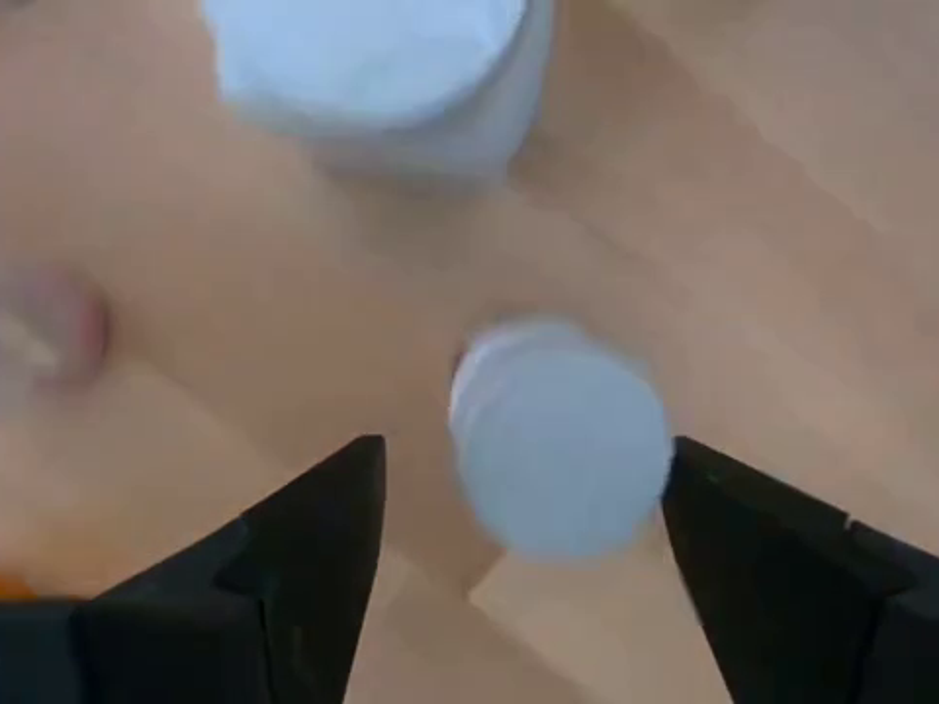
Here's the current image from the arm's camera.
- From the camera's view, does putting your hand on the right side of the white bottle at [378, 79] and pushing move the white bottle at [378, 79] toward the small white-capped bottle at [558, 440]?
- no
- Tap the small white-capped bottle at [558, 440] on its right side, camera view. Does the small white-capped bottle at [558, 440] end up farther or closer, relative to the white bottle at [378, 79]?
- closer
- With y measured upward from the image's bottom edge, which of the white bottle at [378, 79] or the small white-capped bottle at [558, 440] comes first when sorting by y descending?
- the white bottle
